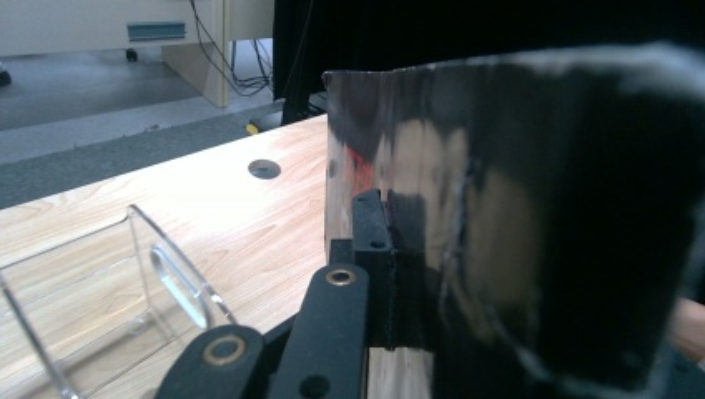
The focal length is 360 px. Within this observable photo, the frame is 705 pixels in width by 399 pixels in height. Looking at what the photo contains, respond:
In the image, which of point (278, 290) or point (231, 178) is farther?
point (231, 178)

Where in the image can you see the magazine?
(516, 216)

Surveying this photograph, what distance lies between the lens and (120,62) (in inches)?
74.39

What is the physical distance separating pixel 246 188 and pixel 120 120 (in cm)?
135.2

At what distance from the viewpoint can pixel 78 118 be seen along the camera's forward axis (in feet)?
4.814

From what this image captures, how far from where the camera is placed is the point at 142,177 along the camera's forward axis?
48.5 centimetres

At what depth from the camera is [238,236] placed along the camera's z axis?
445 millimetres

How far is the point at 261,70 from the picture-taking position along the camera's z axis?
6.317 feet

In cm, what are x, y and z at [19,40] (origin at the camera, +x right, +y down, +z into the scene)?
(-105.3, -50.2, 113.4)

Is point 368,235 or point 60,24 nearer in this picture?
point 368,235

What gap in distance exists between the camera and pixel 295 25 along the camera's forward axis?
4.741 ft

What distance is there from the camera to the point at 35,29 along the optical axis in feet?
3.753

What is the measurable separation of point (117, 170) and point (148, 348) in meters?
1.216

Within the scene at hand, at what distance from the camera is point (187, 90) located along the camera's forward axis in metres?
1.833

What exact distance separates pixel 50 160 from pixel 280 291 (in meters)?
1.338

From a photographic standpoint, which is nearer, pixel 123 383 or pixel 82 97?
pixel 123 383

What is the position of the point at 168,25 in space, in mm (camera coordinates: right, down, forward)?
(-729, -689, 1416)

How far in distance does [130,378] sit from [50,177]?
4.128 feet
